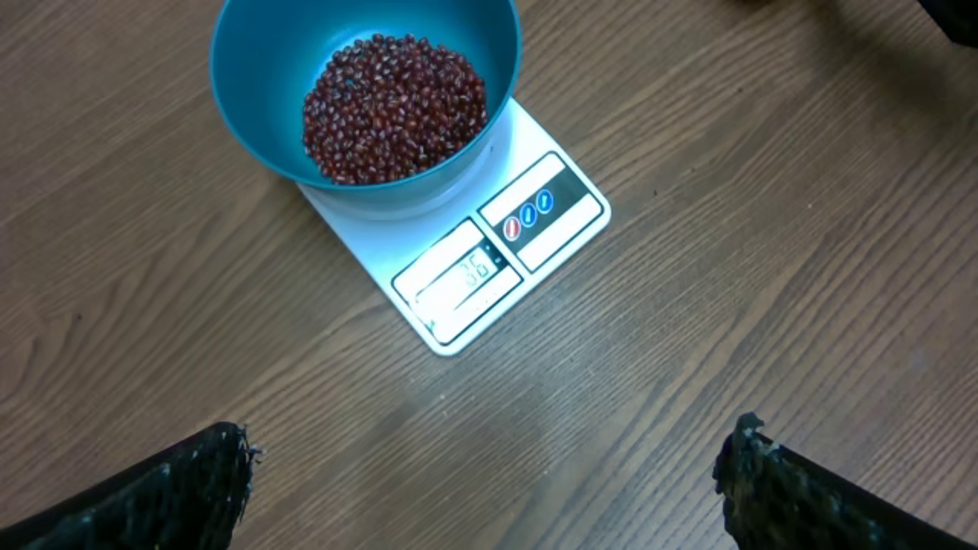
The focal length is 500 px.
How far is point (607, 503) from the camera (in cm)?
30.9
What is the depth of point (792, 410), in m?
0.32
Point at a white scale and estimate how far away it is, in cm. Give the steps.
Pixel: (456, 246)
Opposite edges: (371, 275), (545, 132)
Span in pixels = √((545 − 371)² + (275 − 132)²) = 225 px
Actual span ≈ 15.2 cm
Distance from the camera = focal length × actual span ÷ span in pixels = 500 × 15.2 ÷ 225 = 33.8 cm
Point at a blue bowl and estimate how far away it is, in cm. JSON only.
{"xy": [280, 37], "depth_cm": 30.6}
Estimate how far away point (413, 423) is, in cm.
32.1
